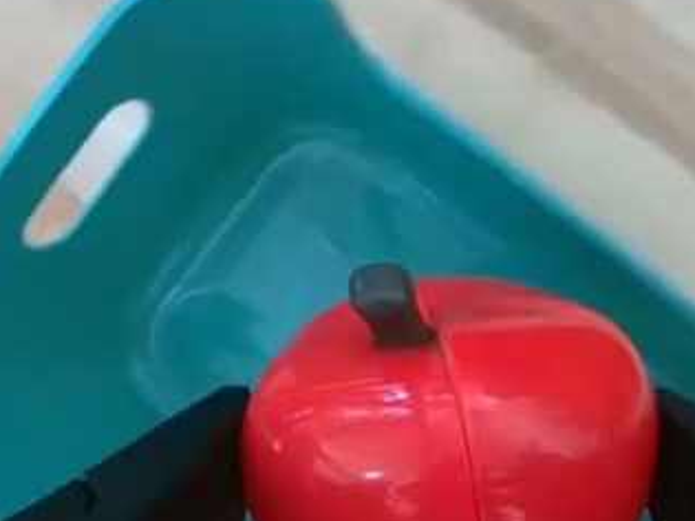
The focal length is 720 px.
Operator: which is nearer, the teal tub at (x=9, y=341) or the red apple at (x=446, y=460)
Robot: The red apple is closer to the camera.
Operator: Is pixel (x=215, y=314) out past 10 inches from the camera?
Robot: no
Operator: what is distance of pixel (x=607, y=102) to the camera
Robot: 6.1 inches from the camera.
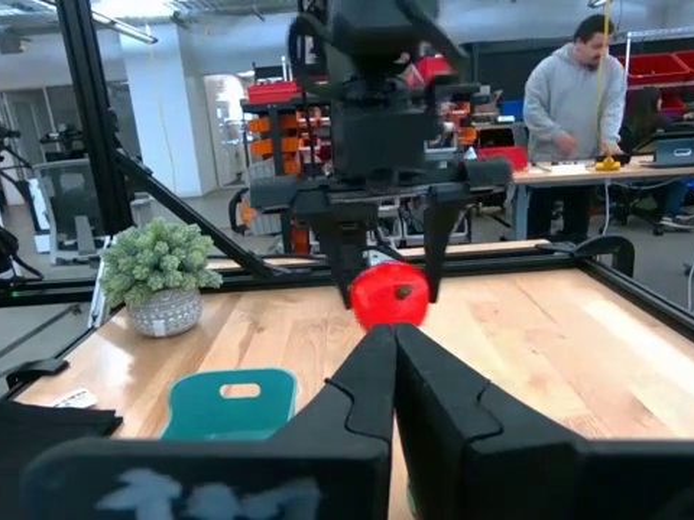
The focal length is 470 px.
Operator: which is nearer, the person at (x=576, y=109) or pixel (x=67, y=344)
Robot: Pixel (x=67, y=344) is closer to the camera.
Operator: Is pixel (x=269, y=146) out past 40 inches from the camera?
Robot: yes
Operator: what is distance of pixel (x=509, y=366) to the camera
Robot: 18.7 inches from the camera.
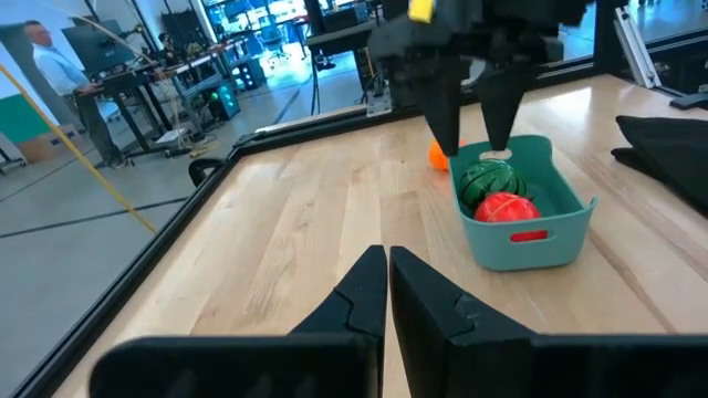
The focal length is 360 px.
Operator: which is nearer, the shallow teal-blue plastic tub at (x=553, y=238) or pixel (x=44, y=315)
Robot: The shallow teal-blue plastic tub at (x=553, y=238) is closer to the camera.
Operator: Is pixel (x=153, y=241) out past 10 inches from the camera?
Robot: yes
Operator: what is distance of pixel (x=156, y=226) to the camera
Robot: 95.1 inches from the camera.
